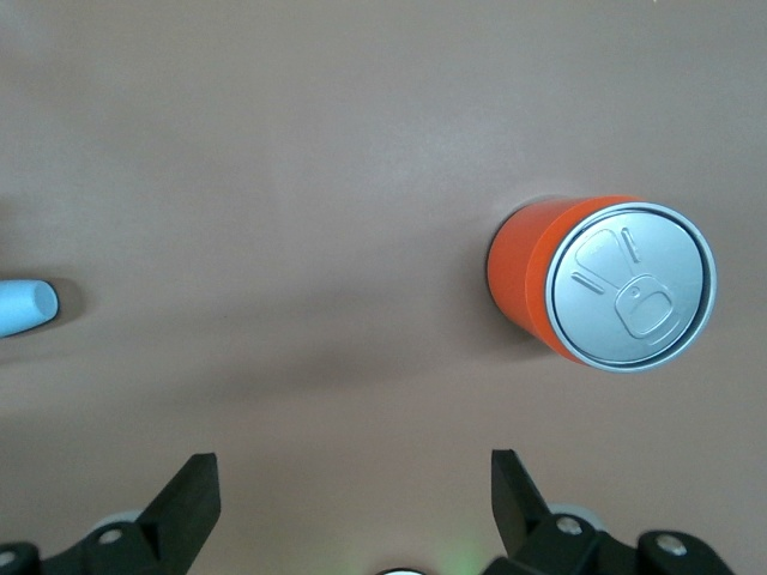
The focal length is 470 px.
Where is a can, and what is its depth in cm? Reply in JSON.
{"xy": [608, 278], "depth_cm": 43.3}
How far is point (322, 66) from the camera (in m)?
0.585
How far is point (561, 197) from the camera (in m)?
0.616
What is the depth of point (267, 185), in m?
0.606
